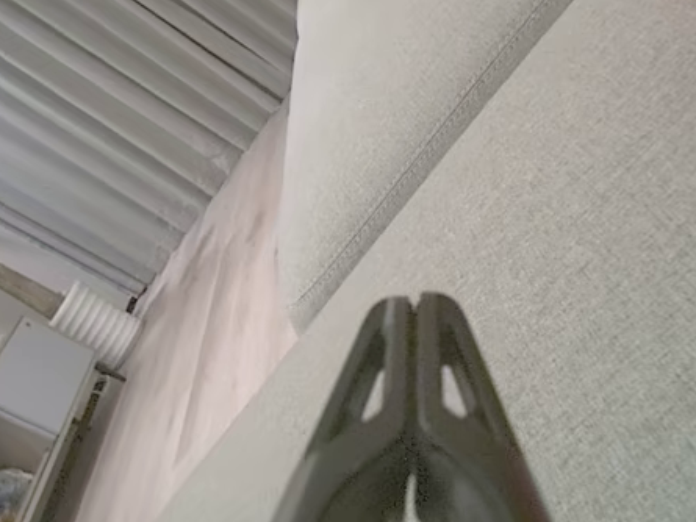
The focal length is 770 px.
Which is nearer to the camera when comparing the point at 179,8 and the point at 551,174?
the point at 551,174

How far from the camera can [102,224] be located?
4.014 m

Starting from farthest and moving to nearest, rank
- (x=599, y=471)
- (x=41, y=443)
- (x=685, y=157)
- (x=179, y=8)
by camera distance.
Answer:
(x=179, y=8)
(x=41, y=443)
(x=685, y=157)
(x=599, y=471)

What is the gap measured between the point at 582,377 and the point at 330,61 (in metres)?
0.794

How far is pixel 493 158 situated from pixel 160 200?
374.9 cm

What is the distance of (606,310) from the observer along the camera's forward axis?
22.6 cm

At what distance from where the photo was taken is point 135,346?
3418 millimetres

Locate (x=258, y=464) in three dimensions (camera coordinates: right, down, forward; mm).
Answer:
(-45, 106, 404)

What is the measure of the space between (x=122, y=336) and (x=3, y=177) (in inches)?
43.55

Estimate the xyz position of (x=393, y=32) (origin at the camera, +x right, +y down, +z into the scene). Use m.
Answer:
(0.044, -0.220, 0.737)

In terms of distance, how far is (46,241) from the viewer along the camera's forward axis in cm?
405.1

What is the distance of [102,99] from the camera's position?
3725mm

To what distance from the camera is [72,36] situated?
3.585 metres

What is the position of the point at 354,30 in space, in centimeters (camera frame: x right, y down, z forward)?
(0.9, -27.4, 91.6)

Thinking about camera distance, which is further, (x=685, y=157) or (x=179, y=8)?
(x=179, y=8)

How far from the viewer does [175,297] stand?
326.7 centimetres

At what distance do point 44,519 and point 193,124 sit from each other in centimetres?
185.9

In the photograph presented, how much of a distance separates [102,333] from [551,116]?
10.853 feet

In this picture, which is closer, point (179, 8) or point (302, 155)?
point (302, 155)

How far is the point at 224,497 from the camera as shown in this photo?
16.51 inches

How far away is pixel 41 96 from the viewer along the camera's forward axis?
371.6 cm

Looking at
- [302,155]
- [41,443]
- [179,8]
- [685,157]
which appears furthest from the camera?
[179,8]

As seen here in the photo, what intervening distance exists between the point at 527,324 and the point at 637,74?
10.8 cm
